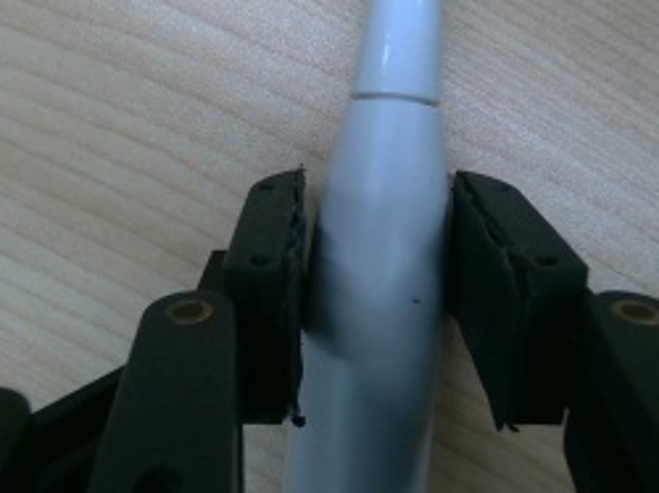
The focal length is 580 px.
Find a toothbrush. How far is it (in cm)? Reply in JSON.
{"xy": [357, 454], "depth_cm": 8.3}
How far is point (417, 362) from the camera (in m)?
0.085
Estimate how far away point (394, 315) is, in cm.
8.4
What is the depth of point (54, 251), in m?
0.118
